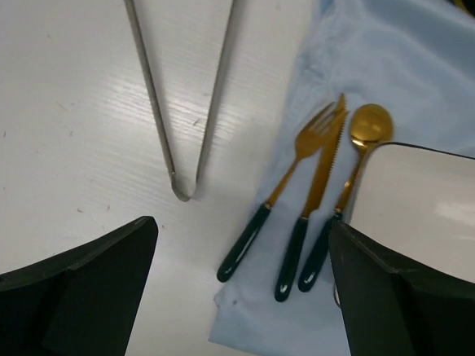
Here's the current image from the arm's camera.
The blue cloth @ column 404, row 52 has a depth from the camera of 27.3 cm.
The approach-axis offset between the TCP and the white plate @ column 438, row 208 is 8.7 cm.
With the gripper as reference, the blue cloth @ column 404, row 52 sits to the right.
